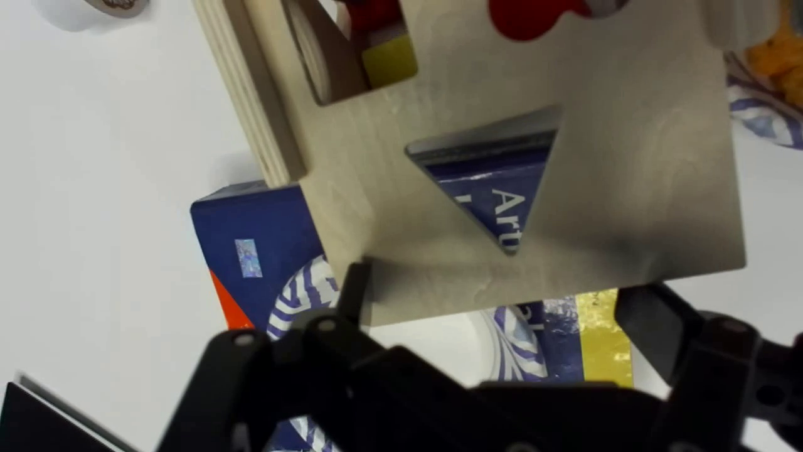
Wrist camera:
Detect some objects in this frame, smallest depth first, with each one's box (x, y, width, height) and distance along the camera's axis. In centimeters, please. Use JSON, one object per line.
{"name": "blue and white bowl", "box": [725, 53, 78, 97], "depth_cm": 20.0}
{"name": "blue and white bowl", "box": [267, 256, 281, 196], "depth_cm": 24.6}

